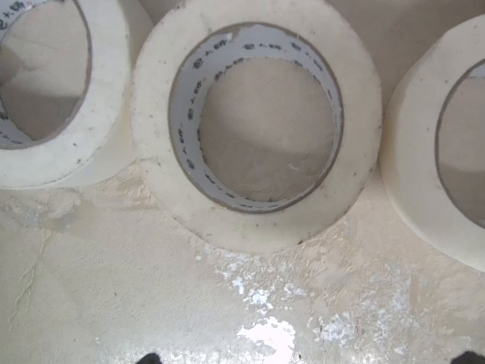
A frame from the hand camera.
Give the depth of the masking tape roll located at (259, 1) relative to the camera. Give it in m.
From the viewpoint of this photo, the masking tape roll located at (259, 1) is 0.144m away.
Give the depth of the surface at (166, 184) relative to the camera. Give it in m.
From the viewpoint of this photo, the surface at (166, 184) is 0.156m away.
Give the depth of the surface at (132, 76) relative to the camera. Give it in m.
From the viewpoint of this photo, the surface at (132, 76) is 0.160m away.
